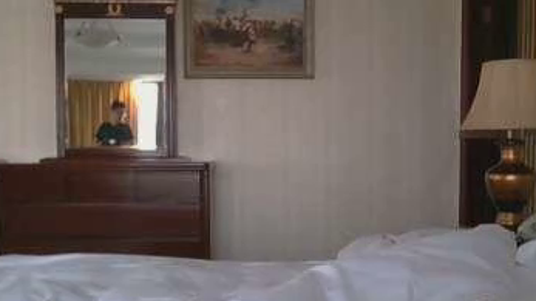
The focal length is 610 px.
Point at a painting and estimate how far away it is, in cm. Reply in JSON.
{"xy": [249, 27], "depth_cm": 373.7}
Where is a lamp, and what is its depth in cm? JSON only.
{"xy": [510, 107], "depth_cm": 248.0}
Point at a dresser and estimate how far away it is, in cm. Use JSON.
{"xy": [133, 207], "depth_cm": 326.7}
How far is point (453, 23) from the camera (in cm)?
385.2
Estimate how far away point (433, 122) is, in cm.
387.0
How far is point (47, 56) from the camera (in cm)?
365.0
